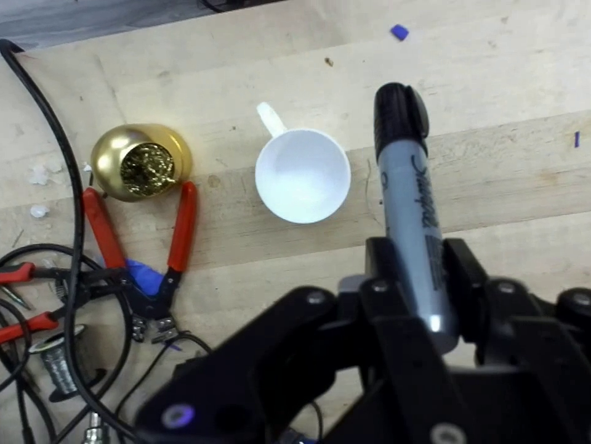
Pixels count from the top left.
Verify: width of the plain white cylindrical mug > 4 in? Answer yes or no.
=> No.
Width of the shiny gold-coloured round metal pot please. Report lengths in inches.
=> 3.2 in.
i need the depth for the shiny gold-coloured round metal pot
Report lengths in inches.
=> 14.6 in.
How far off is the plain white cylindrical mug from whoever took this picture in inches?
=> 14.3 in.
